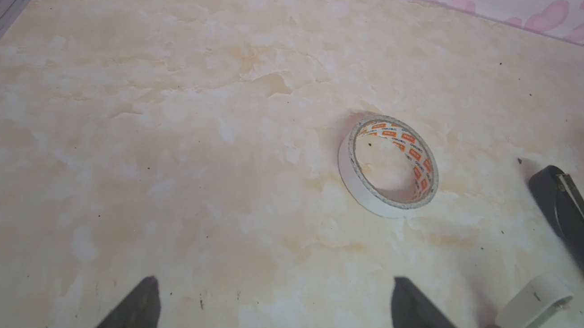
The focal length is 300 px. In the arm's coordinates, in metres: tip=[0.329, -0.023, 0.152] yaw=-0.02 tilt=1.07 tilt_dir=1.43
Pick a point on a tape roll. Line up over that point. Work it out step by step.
Tape roll: at (378, 125)
Where the gripper would land: (226, 319)
Offset right in the image ~ 0.141 m
Offset up in the image ~ 0.158 m
Image right, in the arm's axes = (cos(yaw), sin(yaw)) = (cos(-0.02), sin(-0.02)) = (1.000, -0.020)
Image up, in the arm's axes = (-sin(yaw), cos(yaw)) = (0.020, 1.000)
Move = offset right * image right + offset up * image up = 0.141 * (1.000, -0.020) + 0.158 * (0.020, 1.000) = (0.144, 0.155) m
Target = tip + move = (0.329, -0.023) + (0.144, 0.155) = (0.473, 0.132) m
Distance to move = sqrt(0.144**2 + 0.155**2) = 0.212 m
Lined up to begin with (within 0.02 m)? 0.212 >= 0.02, so no
